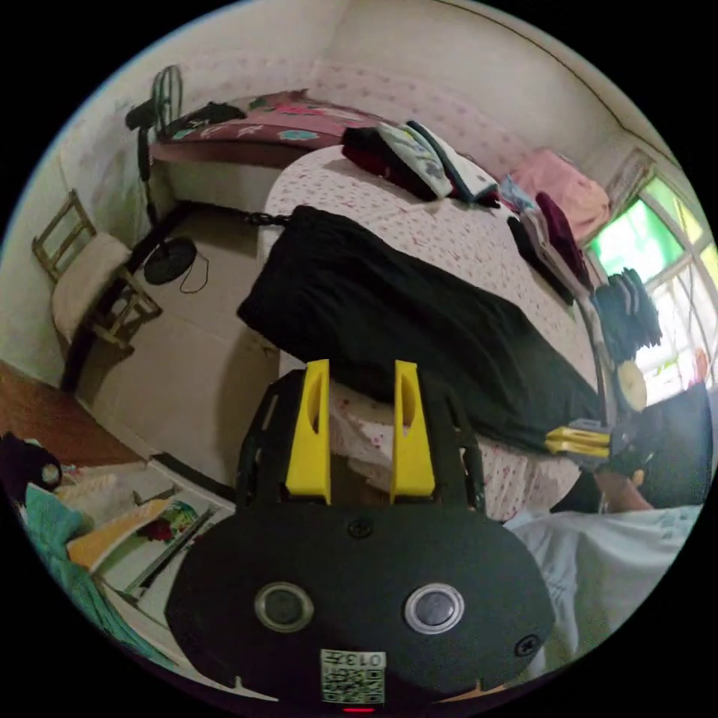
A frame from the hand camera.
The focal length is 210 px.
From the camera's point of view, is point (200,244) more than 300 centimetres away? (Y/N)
N

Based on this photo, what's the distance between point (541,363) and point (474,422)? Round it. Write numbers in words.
thirty centimetres

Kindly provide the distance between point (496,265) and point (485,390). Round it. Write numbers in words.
forty-two centimetres

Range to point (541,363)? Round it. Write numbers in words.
forty centimetres

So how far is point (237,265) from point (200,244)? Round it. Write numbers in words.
forty-three centimetres

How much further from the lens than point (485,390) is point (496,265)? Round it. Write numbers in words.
eighteen centimetres

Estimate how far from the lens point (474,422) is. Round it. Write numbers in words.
twenty-eight centimetres

